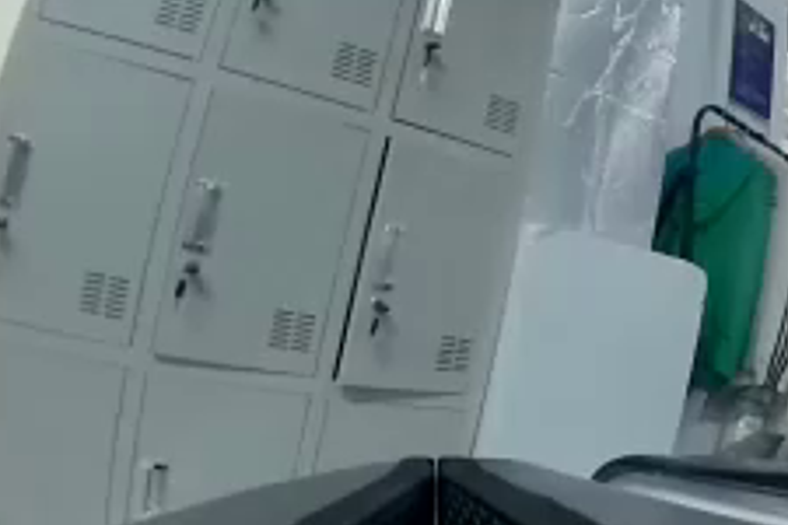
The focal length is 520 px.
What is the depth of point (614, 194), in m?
1.17
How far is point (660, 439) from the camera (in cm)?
106.4
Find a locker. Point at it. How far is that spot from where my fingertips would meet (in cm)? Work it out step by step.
Where the fingertips would meet: at (472, 441), depth ≈ 11.0 cm
Locker: at (274, 176), depth ≈ 80.2 cm
Ahead = object depth - fingertip depth = 80.2 - 11.0 = 69.2 cm
Right of the fingertips ≈ -26.0 cm
Down from the fingertips ≈ -9.0 cm
Total distance = √(ahead² + right² + down²) = √(69.2² + (-26.0)² + (-9.0)²) = 74.5 cm
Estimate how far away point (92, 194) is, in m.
0.69
